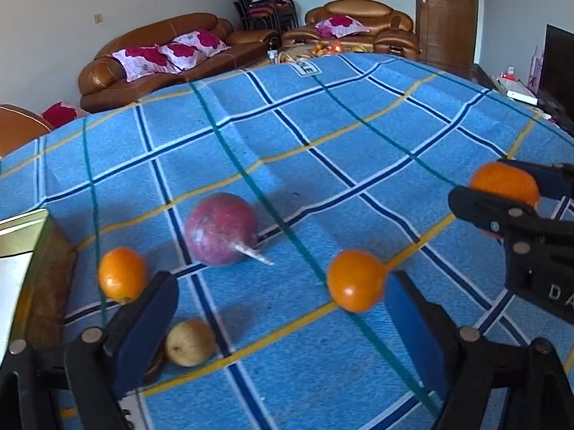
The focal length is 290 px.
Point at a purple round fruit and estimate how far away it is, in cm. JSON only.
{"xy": [221, 228], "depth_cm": 17.7}
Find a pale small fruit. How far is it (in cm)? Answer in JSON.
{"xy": [189, 344], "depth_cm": 13.6}
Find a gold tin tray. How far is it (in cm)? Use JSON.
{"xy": [32, 232], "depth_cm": 20.2}
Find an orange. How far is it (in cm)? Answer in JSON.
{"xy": [356, 277], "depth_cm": 15.3}
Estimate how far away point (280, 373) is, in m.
0.138
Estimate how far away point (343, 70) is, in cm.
38.8
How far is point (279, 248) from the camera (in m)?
0.210
